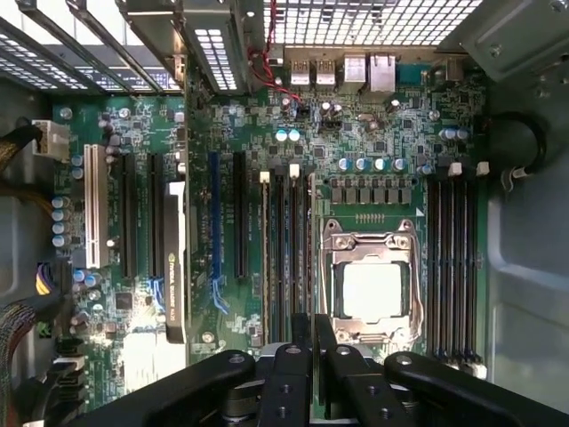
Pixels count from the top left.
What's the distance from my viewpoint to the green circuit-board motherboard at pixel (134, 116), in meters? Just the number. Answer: 0.254
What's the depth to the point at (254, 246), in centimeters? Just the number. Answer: 25.8
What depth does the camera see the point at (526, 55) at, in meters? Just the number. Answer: 0.181
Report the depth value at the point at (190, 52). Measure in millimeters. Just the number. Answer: 182
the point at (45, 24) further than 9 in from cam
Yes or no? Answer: No.
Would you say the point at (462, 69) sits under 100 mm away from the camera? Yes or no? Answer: No.
